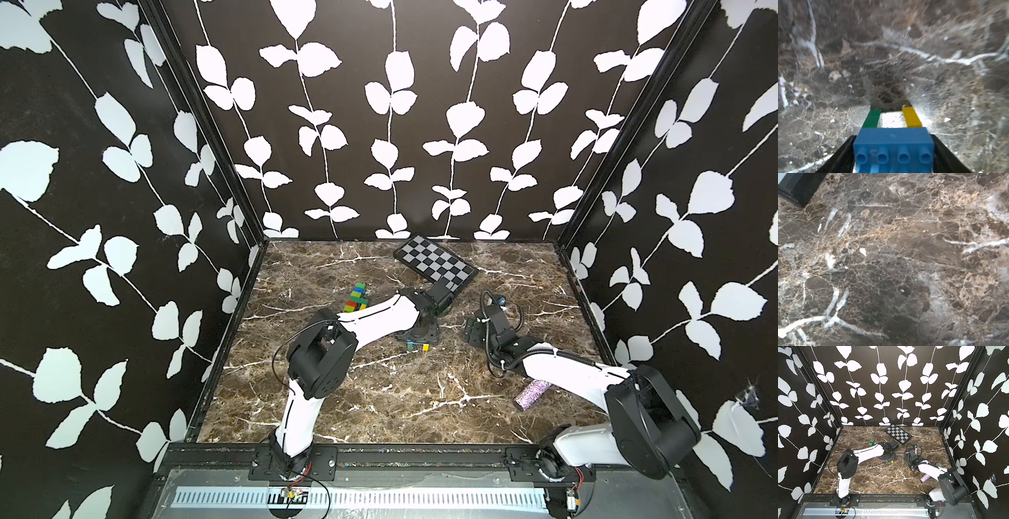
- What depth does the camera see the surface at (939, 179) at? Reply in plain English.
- It's about 205 millimeters away.
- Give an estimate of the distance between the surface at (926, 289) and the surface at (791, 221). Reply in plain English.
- Somewhere around 143 millimeters.
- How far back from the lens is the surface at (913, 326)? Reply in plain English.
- 163 millimeters or so.
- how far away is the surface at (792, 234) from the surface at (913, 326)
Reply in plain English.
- roughly 137 millimeters
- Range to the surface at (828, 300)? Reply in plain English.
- Around 171 millimeters.
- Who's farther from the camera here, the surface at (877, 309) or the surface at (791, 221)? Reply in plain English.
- Farther: the surface at (791, 221)
